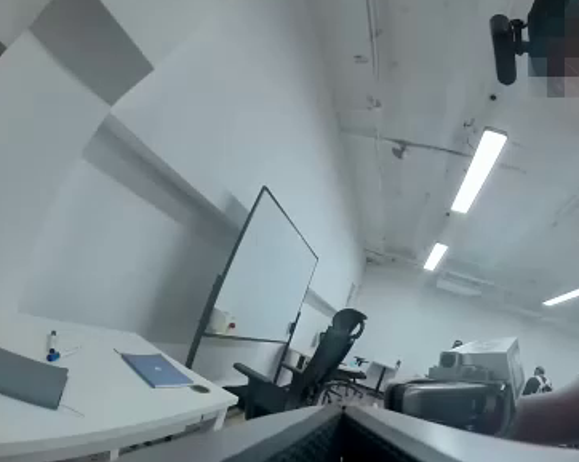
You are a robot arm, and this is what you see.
In this image, the depth of pixel (168, 165) is roughly 3.4 ft.
Along the camera's viewing axis, pixel (520, 320) is 11.1 ft out.
Looking at pixel (259, 282) and pixel (224, 370), the one further back is pixel (224, 370).
The camera is separated from pixel (343, 272) by 12.7 ft.
Of pixel (295, 202) and pixel (258, 119), nearest the camera position is pixel (258, 119).
Straight-line distance, pixel (168, 165) to pixel (520, 320): 20.2 ft.
